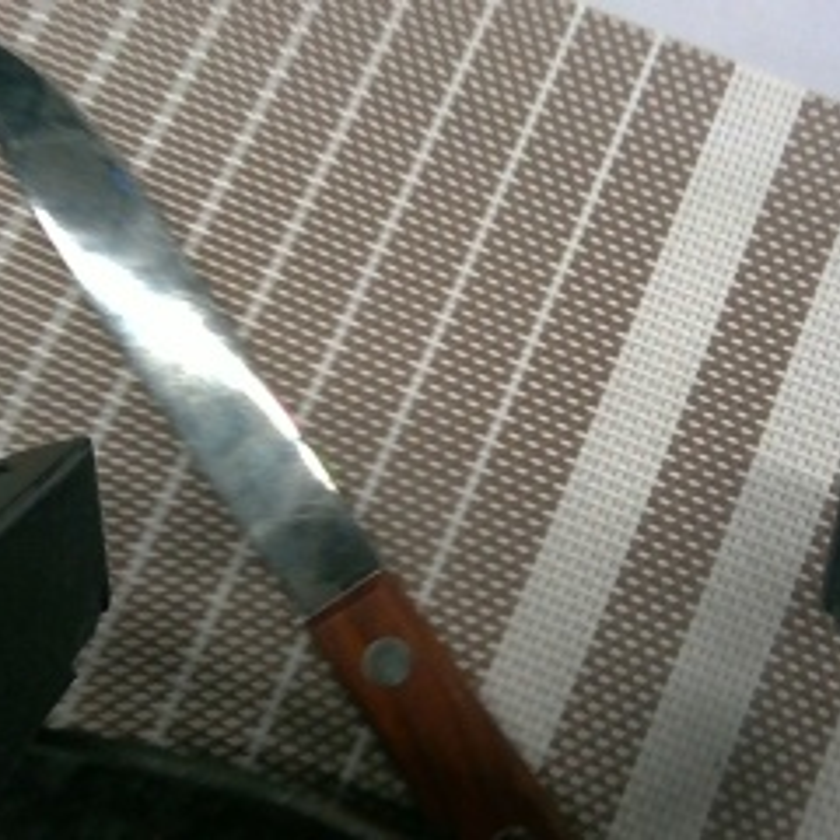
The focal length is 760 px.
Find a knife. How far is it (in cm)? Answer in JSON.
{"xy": [477, 792], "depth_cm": 9.6}
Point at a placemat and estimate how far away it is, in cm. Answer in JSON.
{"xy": [596, 271], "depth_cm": 10.9}
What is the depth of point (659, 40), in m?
0.115
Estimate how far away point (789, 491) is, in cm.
10.4
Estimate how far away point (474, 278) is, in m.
0.109
